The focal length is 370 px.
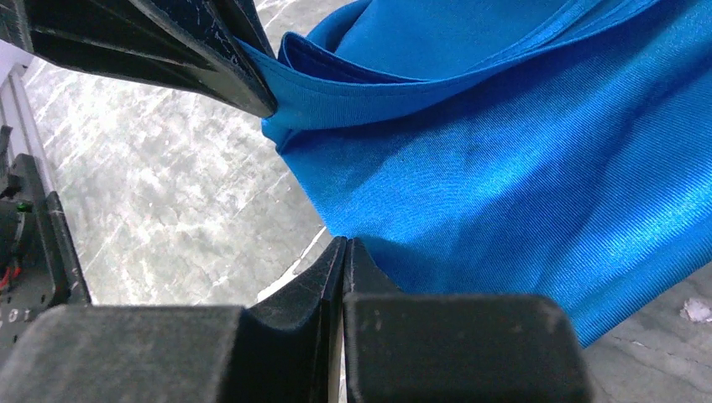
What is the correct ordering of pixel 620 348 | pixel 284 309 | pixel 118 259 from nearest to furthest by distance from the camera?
pixel 284 309 → pixel 620 348 → pixel 118 259

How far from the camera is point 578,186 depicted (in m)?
0.119

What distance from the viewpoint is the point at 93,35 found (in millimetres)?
106

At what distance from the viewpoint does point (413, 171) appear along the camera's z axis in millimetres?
150

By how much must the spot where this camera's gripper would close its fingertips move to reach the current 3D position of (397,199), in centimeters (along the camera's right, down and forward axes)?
(2.0, -1.9, 0.0)

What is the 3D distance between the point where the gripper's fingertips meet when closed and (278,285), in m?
0.049

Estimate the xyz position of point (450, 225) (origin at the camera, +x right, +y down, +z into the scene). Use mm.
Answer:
(32, 9, 134)

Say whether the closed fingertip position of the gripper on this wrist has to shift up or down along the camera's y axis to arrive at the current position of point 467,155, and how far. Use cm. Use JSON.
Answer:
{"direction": "up", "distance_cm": 3.6}

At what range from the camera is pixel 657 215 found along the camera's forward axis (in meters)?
0.107

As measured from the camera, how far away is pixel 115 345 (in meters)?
0.031

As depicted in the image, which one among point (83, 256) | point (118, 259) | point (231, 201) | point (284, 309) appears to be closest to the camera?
point (284, 309)

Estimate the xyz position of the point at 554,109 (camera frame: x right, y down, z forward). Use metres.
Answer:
(0.069, -0.032, 0.129)

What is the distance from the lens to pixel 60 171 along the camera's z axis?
33.0 centimetres

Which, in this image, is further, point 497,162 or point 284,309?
point 497,162

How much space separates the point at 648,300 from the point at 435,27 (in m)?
0.130

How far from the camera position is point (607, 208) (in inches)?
4.51

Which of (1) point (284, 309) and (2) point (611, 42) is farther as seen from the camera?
(2) point (611, 42)

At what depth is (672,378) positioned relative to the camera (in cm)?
10.0

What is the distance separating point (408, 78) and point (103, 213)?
25.6 cm

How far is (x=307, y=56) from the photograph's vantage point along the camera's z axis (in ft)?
0.434

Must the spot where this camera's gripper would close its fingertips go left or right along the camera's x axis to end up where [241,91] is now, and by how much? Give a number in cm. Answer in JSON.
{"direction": "left", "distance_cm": 4.0}

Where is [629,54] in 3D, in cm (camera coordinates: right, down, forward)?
(8.9, -4.9, 12.1)

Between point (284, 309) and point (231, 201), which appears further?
point (231, 201)

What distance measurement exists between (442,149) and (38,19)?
134 mm

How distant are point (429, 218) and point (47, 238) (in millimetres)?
318

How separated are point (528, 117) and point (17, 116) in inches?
21.83

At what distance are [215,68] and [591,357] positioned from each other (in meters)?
0.152
